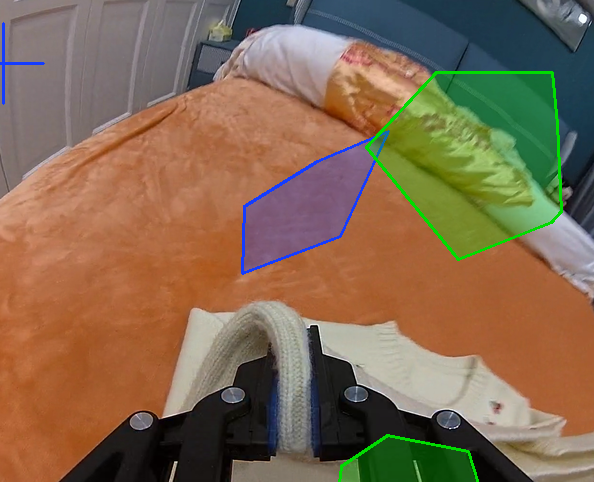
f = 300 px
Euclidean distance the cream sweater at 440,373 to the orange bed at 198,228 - 13.3 inches
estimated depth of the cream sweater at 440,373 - 11.7 inches
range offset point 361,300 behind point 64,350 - 6.9 inches
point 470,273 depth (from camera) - 19.9 inches
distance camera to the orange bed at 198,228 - 13.6 inches
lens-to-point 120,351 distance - 8.2 inches
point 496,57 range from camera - 48.1 inches
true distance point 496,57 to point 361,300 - 72.4 inches
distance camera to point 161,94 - 54.7 inches
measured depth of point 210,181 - 16.5 inches
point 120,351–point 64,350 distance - 2.1 inches
